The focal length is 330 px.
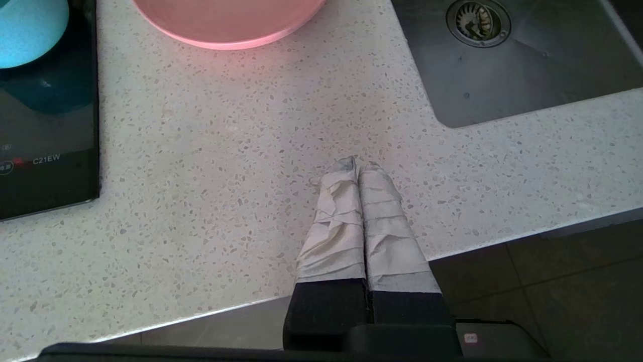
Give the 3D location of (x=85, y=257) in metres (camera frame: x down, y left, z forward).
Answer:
(0.058, 0.186, 0.254)

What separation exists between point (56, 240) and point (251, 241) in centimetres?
15.7

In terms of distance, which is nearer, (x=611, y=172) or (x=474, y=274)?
(x=611, y=172)

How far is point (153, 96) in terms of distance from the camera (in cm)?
29.6

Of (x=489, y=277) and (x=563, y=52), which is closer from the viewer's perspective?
(x=563, y=52)

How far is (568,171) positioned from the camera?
10.32 inches

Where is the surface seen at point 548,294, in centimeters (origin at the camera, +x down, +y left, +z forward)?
(36.4, -74.3, 106.0)

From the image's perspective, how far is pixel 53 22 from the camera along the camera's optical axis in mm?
291

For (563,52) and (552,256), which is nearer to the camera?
(563,52)

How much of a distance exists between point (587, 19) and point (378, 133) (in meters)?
0.241

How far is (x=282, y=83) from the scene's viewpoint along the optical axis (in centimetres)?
29.8

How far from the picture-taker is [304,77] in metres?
0.299

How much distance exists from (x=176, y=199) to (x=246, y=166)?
6.3 centimetres

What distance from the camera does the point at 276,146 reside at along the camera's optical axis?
277mm

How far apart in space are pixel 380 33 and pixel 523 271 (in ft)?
3.561

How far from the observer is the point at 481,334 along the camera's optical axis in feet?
2.792

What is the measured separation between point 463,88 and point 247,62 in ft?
0.647

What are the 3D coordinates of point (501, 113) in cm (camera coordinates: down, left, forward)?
(-6.0, -15.3, 27.8)

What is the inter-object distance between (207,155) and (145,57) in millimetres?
125

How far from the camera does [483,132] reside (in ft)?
0.888

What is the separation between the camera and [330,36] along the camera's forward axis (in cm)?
31.4
